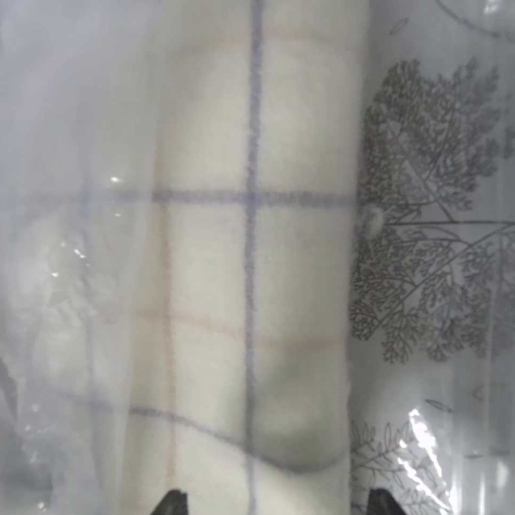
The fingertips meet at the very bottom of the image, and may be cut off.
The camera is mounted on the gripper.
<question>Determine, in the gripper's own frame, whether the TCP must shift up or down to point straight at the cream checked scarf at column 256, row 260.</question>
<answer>up</answer>
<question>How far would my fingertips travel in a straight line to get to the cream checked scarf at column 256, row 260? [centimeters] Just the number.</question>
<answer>6.2</answer>
